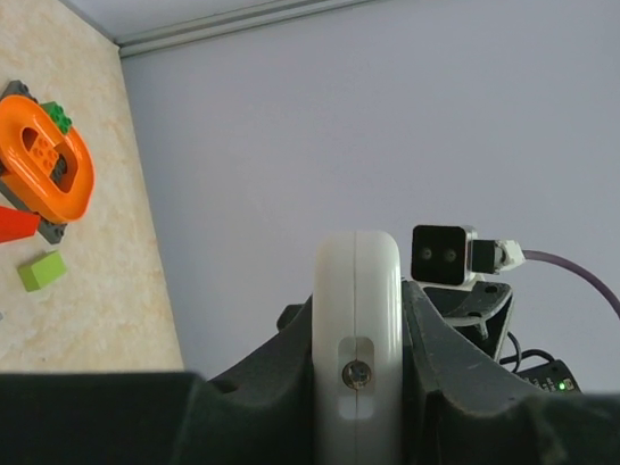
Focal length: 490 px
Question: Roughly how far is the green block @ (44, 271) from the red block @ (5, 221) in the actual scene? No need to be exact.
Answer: 7 centimetres.

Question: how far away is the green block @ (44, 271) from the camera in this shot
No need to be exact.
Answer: 52 centimetres.

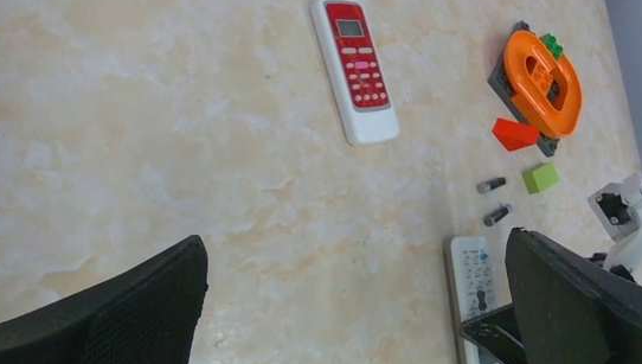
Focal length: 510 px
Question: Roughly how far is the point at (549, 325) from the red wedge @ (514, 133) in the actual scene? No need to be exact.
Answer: 48 centimetres.

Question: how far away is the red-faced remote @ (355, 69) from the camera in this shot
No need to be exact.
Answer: 44 centimetres.

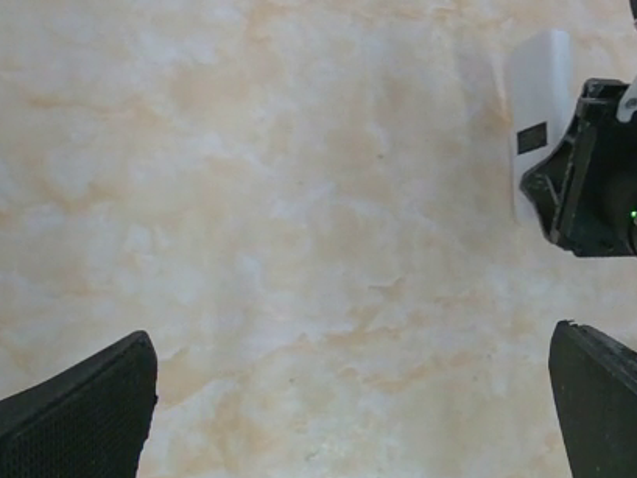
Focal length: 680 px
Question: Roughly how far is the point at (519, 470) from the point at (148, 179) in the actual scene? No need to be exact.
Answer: 30 centimetres.

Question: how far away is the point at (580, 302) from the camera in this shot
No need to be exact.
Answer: 49 centimetres.

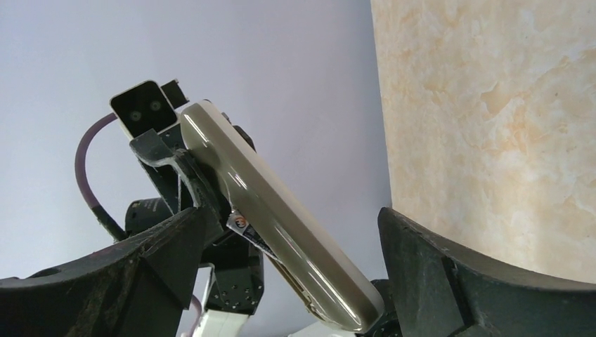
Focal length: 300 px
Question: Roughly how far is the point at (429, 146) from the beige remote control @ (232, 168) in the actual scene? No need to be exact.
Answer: 39 centimetres.

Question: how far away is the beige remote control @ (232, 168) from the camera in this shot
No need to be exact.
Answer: 14 centimetres.

